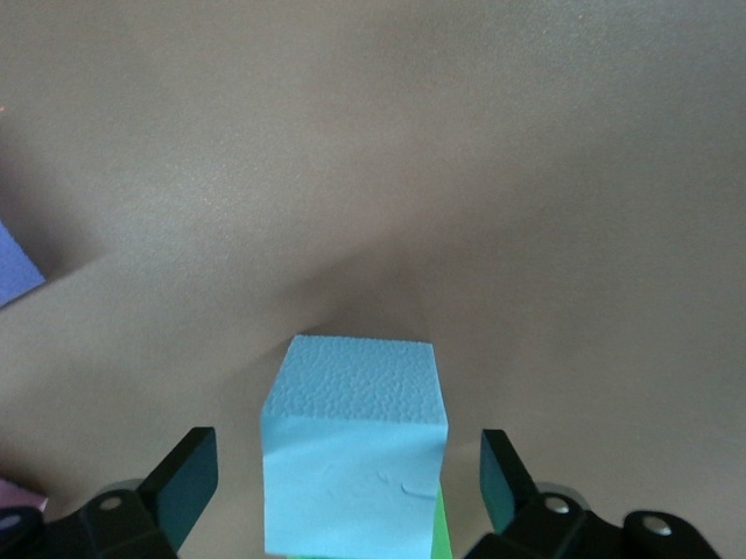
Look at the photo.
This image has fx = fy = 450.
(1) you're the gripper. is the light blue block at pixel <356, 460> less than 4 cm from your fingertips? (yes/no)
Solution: Yes.
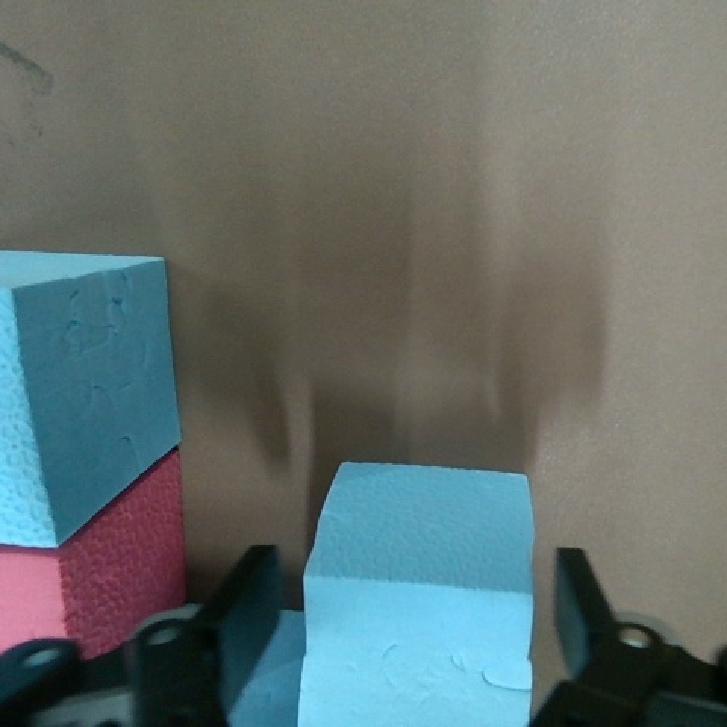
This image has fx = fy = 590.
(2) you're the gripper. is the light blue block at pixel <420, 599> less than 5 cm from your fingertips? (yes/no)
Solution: Yes.
